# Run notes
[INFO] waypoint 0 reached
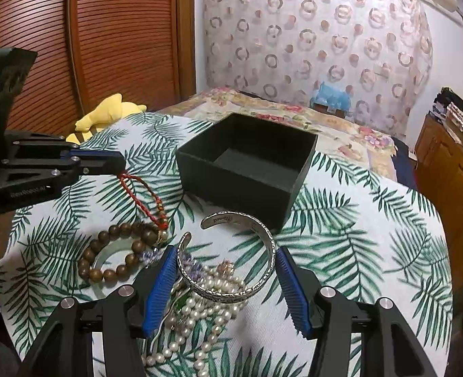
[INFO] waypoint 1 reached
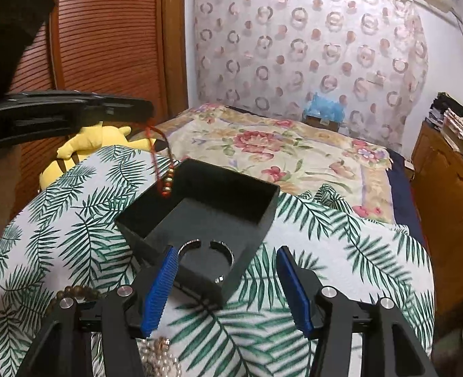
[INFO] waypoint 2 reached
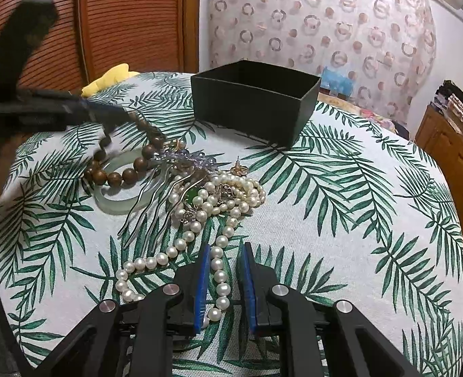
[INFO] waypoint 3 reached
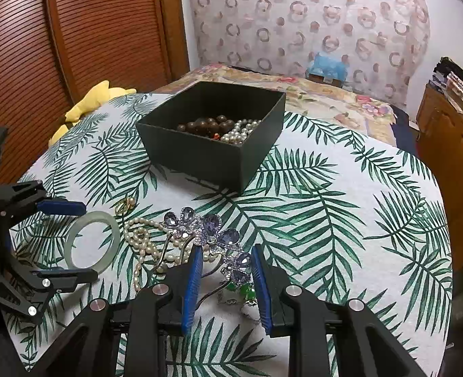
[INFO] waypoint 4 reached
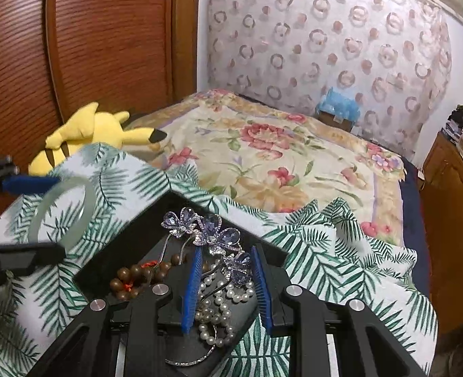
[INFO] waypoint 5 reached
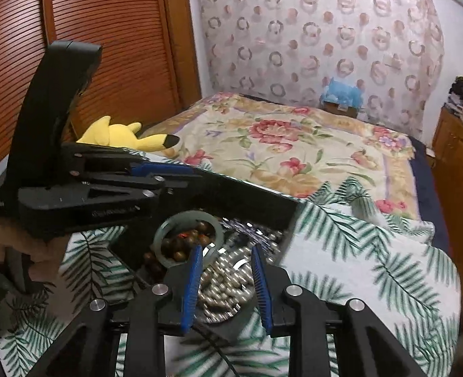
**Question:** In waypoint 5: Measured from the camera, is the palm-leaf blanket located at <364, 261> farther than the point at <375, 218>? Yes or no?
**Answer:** No.

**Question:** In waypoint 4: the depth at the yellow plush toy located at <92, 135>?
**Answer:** 56.4 centimetres or so.

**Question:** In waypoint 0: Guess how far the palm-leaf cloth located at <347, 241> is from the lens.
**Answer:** Roughly 19.6 centimetres from the viewpoint.

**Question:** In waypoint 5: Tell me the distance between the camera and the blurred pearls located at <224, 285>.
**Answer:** Somewhere near 16.5 centimetres.

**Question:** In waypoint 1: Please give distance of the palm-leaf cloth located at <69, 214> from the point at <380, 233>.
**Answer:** It comes to 47.6 centimetres.

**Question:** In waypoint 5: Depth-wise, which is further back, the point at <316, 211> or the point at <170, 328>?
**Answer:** The point at <316, 211> is further.

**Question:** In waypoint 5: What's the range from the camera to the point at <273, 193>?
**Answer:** It's about 18.9 centimetres away.

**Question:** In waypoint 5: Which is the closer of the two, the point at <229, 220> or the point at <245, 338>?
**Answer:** The point at <245, 338>, by the look of it.

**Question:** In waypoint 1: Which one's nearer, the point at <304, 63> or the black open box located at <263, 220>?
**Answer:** Pretty sure it's the black open box located at <263, 220>.

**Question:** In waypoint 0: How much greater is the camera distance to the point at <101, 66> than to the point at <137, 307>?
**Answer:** Around 68.1 centimetres deeper.

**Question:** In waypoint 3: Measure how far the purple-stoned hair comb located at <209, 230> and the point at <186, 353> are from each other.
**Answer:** My estimate is 9.1 centimetres.

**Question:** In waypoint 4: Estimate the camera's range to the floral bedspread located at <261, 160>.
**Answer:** It's about 83.2 centimetres away.

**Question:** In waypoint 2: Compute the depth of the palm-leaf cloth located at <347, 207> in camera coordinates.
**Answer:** Around 15.8 centimetres.

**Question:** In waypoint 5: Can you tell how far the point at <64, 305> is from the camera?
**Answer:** I'd say 16.1 centimetres.

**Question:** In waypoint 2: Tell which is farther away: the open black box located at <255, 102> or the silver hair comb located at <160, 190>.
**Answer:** I'd go with the open black box.

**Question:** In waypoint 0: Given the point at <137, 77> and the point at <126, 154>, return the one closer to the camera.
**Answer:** The point at <126, 154> is closer.

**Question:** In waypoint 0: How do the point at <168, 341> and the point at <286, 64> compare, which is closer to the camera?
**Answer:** Pretty sure it's the point at <168, 341>.

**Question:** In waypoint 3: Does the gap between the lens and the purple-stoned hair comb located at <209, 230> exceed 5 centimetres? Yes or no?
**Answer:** Yes.

